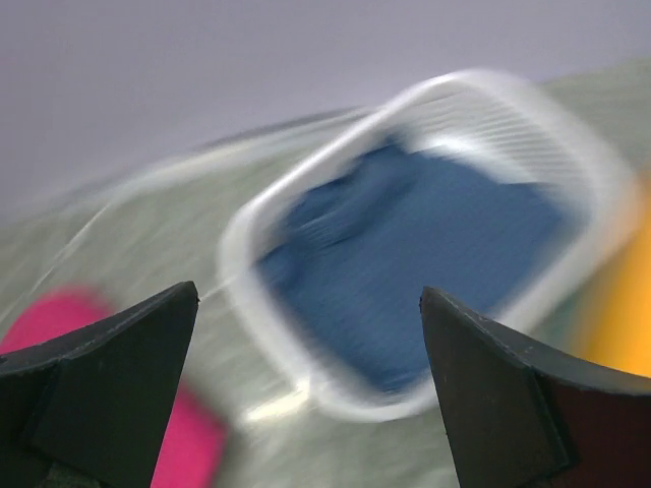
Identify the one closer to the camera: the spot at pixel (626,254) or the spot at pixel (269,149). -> spot at pixel (626,254)
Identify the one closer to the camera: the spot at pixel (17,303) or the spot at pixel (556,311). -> spot at pixel (556,311)
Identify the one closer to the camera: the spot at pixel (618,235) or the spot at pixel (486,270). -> spot at pixel (618,235)
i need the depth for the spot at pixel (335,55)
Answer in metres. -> 0.429
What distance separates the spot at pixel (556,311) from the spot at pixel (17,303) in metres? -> 0.577
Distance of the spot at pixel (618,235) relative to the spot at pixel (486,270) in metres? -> 0.110
